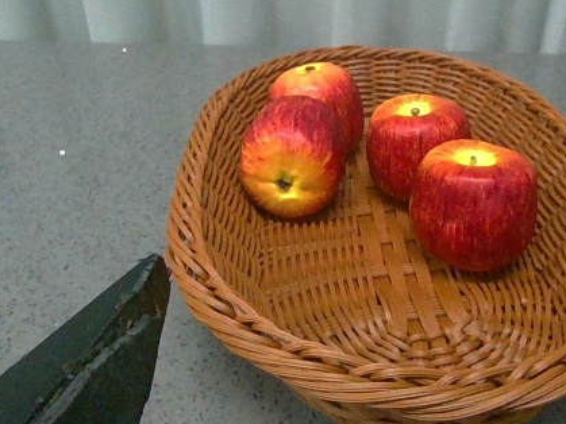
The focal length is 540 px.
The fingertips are 0.152 m off the table.
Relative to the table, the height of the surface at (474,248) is 0.040 m.
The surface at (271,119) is 0.078 m above the table.
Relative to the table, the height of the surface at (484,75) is 0.065 m.
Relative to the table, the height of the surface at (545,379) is 0.070 m.
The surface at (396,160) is 0.053 m above the table.
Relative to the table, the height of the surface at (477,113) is 0.041 m.
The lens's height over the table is 0.220 m.
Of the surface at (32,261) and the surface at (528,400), the surface at (32,261) is lower.
